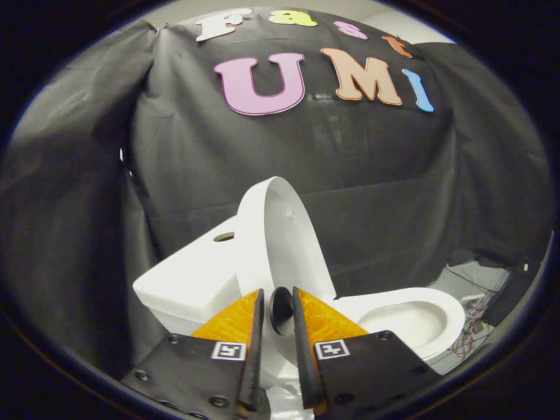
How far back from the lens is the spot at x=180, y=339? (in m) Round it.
Depth: 0.06 m.

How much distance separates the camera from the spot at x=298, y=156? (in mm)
The camera is 608 mm from the spot at x=298, y=156.

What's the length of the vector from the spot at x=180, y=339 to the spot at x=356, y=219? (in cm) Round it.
The distance is about 71 cm.

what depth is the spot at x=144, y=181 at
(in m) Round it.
About 0.52 m.

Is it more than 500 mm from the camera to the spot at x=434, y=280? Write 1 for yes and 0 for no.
1

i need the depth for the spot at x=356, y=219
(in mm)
About 685 mm from the camera.

